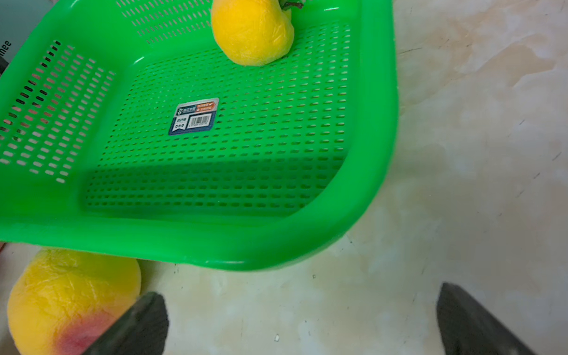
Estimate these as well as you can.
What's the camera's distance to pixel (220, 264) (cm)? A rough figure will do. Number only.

13

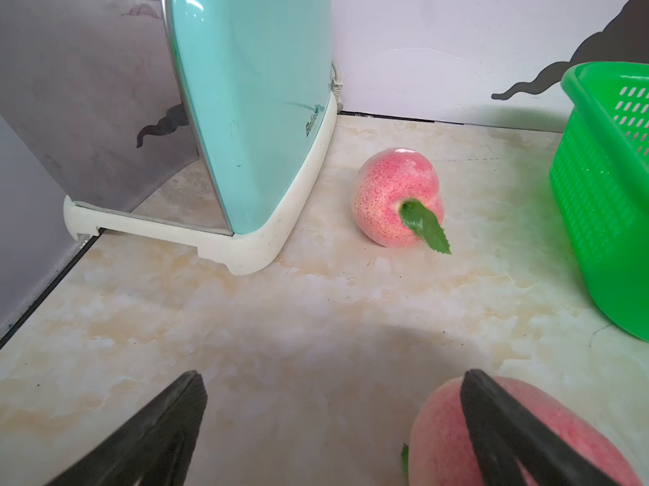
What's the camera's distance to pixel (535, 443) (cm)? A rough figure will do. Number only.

6

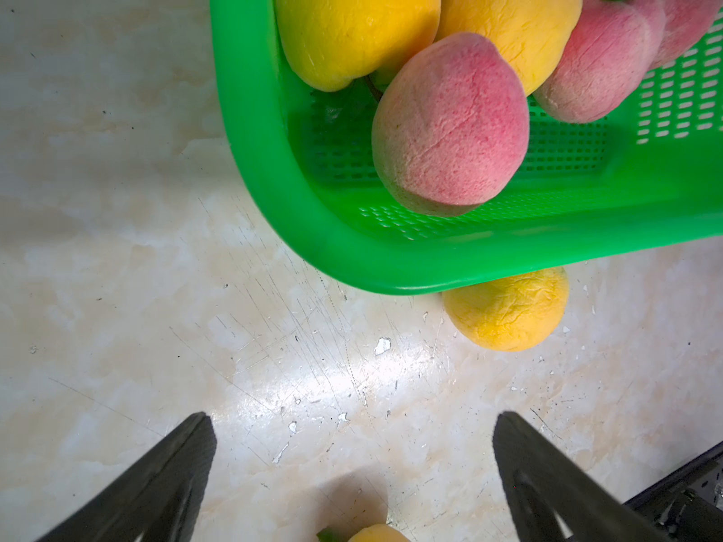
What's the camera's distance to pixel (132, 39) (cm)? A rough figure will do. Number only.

14

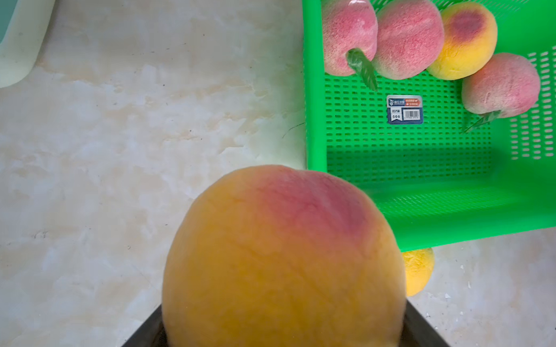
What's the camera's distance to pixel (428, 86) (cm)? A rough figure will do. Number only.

34

